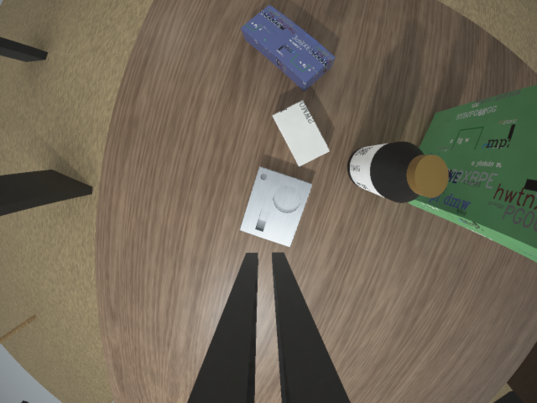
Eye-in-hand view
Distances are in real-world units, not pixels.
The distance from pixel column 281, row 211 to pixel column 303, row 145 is 8.7 cm.
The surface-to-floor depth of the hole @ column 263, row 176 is 0.6 cm.
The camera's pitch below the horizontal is 79 degrees.
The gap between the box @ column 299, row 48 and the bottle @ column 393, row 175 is 10.1 cm.
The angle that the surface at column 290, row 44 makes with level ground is 0 degrees.
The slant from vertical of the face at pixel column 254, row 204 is 90 degrees.
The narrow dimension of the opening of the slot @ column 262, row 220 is 1.1 cm.
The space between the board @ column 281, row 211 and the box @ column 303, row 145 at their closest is 1.5 cm.
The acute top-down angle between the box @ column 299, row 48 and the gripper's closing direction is 46 degrees.
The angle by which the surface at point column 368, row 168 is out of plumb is 0 degrees.
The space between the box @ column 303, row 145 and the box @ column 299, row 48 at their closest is 1.9 cm.
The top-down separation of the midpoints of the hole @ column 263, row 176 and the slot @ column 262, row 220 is 5.6 cm.
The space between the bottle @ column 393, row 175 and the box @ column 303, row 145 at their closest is 3.1 cm.
